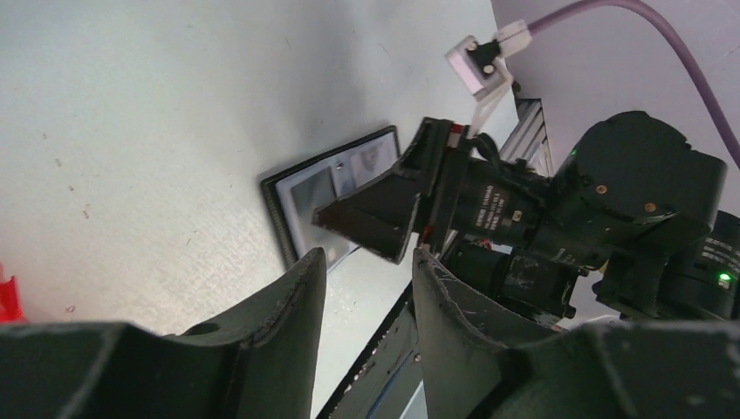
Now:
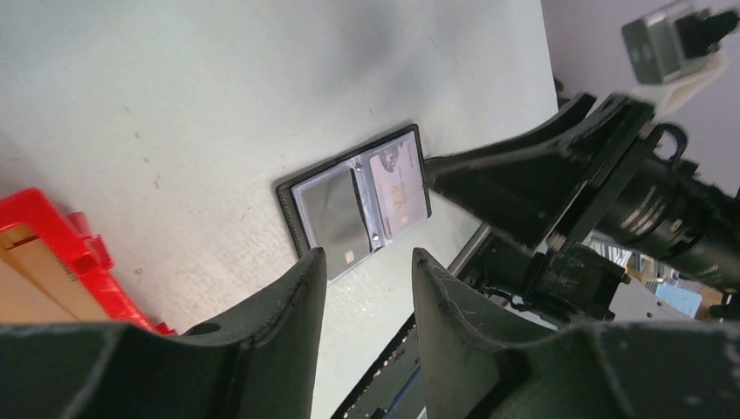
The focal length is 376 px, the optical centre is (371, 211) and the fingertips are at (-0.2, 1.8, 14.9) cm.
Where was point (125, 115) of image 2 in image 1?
[42, 142]
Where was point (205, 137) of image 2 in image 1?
[140, 160]
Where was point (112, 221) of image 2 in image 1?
[31, 257]
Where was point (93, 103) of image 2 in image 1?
[3, 131]
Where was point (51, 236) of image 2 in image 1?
out of view
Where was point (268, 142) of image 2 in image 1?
[213, 161]
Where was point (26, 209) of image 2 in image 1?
out of view
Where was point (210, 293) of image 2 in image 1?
[157, 324]
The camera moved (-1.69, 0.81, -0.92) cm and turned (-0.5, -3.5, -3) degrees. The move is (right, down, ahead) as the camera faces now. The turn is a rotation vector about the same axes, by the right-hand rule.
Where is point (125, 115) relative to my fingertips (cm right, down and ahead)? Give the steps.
Same point in image 1: (42, 142)
Lens distortion: small
Corrected for the turn = (42, 142) rotated by (0.5, 3.5, 3) degrees = (84, 126)
Parallax in x = 84 - 125 = -41 px
Pixels from centre = 84 - 371 = -287 px
Depth = (focal length × move right - pixels from centre × move ahead) / parallax = (376 × (-1.69) - (-287) × (-0.92)) / (-41) = (-635.44 - 264.04) / (-41) = -899.48 / (-41) = 21.9 cm
Right of the camera ≈ -14.5 cm
Down from the camera ≈ -5.6 cm
From the fingertips = (right, down, depth) - fingertips = (-14.5, -5.6, 21.9) - (-0.2, 1.8, 14.9) = (-14.3, -7.4, 7.0) cm
Between the fingers? no
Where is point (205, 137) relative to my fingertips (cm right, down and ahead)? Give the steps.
Same point in image 1: (140, 160)
Lens distortion: small
Corrected for the turn = (140, 160) rotated by (0.5, 3.5, 3) degrees = (173, 147)
Parallax in x = 173 - 205 = -32 px
Pixels from centre = 173 - 371 = -198 px
Depth = (focal length × move right - pixels from centre × move ahead) / parallax = (376 × (-1.69) - (-198) × (-0.92)) / (-32) = (-635.44 - 182.16) / (-32) = -817.6 / (-32) = 25.6 cm
Right of the camera = (x - centre x) × depth / focal length = (205 - 371) × 25.6 / 376 = -11.3 cm
Down from the camera = (y - centre y) × depth / focal length = (137 - 211) × 25.6 / 376 = -5.0 cm
From the fingertips = (right, down, depth) - fingertips = (-11.3, -5.0, 25.6) - (-0.2, 1.8, 14.9) = (-11.1, -6.8, 10.7) cm
Between the fingers? no
